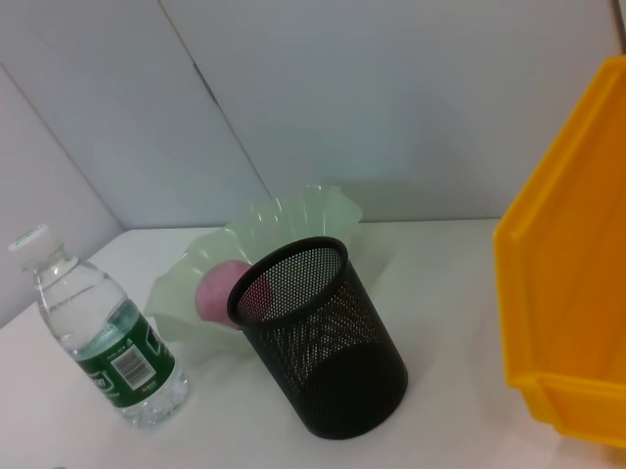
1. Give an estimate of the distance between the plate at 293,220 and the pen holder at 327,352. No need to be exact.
Around 27 cm
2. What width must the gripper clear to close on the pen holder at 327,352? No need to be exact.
Around 8 cm
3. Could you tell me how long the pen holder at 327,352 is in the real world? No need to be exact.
Around 13 cm
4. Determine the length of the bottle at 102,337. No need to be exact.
Around 18 cm
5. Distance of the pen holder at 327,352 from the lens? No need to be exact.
Around 34 cm
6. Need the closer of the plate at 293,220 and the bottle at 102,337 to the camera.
The bottle
